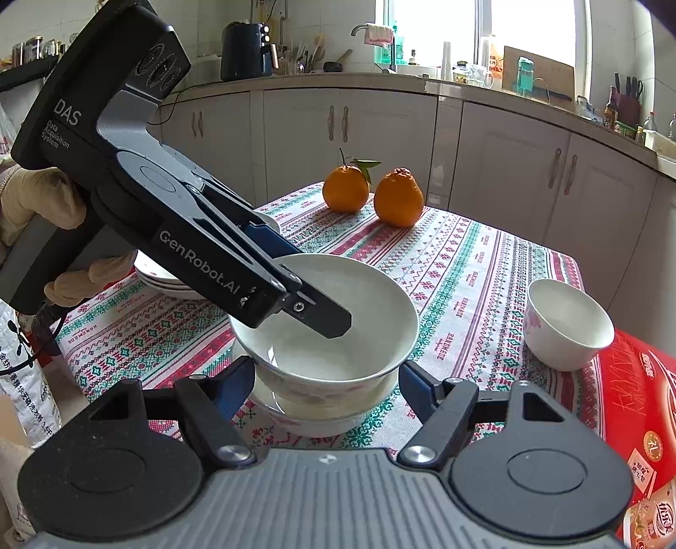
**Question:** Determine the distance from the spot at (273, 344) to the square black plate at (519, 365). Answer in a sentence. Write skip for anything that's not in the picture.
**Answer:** skip

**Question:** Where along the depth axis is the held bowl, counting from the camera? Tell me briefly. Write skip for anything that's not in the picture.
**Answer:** Looks like 186 mm.

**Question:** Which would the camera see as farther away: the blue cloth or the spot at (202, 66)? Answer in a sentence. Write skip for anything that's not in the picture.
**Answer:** skip

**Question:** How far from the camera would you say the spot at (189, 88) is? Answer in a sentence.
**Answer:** I'd say 1301 mm.

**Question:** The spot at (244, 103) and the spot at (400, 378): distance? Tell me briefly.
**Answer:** Straight line: 1476 mm.

